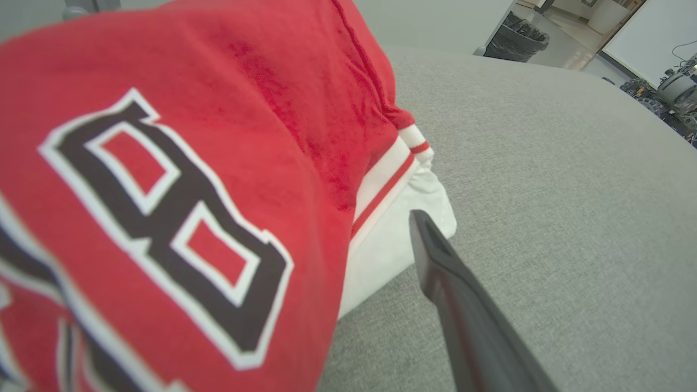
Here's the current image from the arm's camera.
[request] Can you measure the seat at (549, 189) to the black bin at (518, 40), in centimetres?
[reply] roughly 87.9 cm
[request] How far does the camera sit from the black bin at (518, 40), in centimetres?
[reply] roughly 86.1 cm
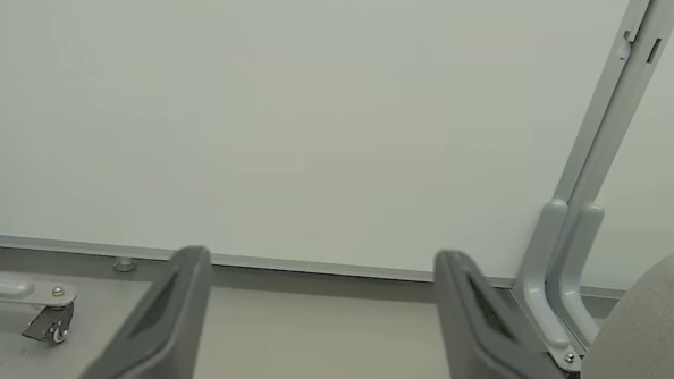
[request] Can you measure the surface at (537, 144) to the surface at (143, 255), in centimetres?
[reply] roughly 62.5 cm
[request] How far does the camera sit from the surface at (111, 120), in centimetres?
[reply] roughly 75.0 cm
